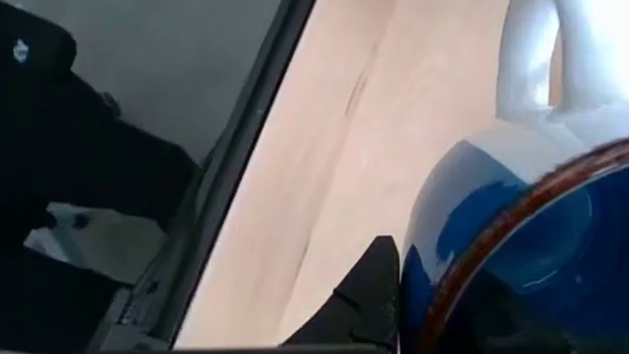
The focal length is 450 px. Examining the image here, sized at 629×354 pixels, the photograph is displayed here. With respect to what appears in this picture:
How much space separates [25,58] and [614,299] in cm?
63.6

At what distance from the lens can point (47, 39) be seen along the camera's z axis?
0.587m

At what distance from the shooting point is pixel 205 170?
264 mm

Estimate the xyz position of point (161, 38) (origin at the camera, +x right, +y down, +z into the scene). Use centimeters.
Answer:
(-31.3, -28.7, 97.0)

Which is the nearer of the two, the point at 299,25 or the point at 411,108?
the point at 411,108

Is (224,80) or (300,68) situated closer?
(300,68)

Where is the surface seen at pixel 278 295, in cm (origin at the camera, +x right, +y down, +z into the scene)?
(-1.8, 6.2, 23.8)

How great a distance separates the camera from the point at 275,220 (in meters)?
0.248

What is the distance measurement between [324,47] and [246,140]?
2.86 inches

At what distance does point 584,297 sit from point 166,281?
0.201 meters

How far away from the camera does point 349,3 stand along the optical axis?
277 mm

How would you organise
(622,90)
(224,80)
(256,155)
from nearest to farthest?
(622,90) → (256,155) → (224,80)

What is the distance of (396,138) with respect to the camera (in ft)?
0.816

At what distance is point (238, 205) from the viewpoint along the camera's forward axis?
0.255 m

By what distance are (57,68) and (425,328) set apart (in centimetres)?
61.8

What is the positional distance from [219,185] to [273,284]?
2.49 inches

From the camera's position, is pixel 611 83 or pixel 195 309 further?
pixel 195 309

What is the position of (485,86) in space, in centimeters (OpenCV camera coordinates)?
(9.8, -5.2, 24.7)

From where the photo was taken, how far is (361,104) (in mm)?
258

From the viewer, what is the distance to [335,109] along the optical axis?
260 mm

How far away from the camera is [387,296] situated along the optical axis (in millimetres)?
72

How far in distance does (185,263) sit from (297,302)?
0.065 m

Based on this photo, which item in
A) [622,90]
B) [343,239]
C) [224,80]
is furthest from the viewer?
[224,80]
